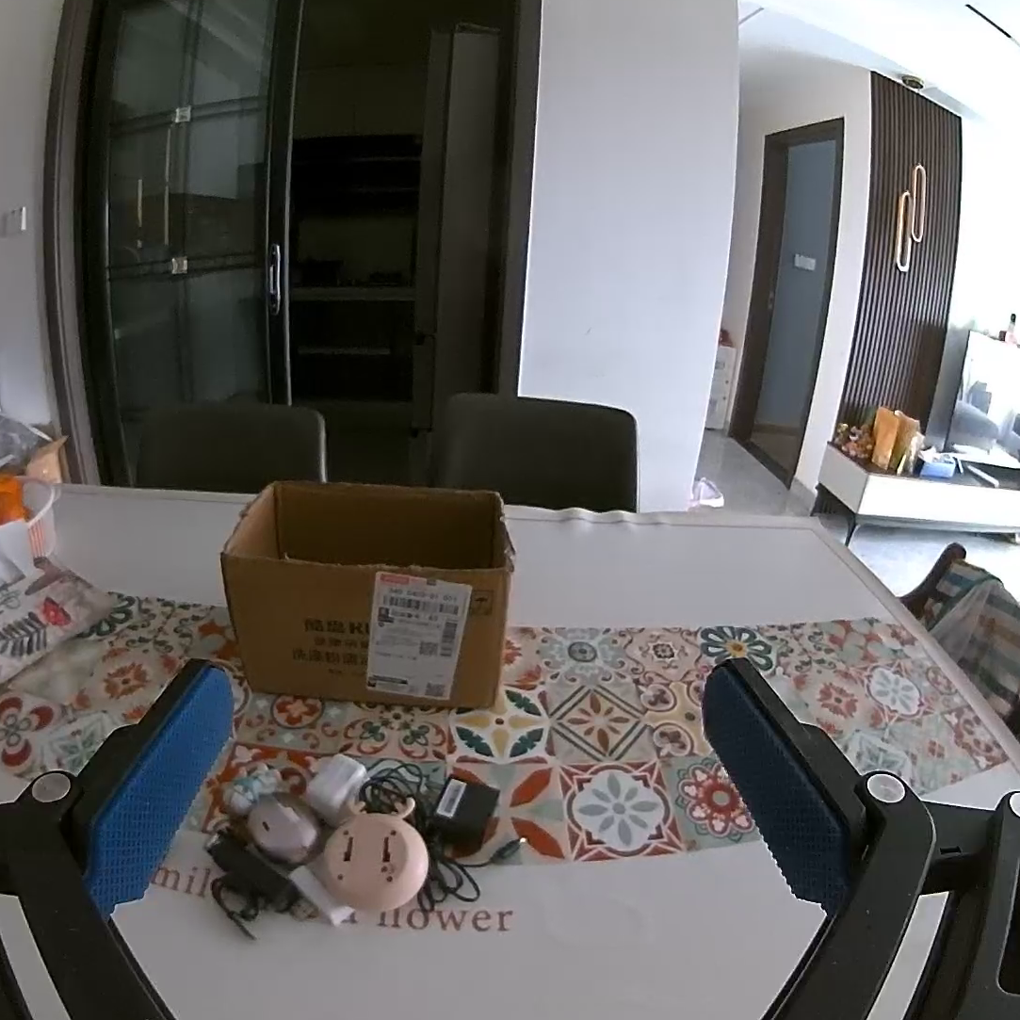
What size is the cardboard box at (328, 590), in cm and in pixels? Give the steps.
True size ≈ 22.9 cm
Opposite edges: (225, 585), (507, 601)
Apparent size = √((507 − 225)² + (601 − 585)²) = 282 px
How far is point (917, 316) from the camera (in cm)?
220.2
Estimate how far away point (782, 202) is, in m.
3.104
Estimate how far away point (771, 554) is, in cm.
79.1
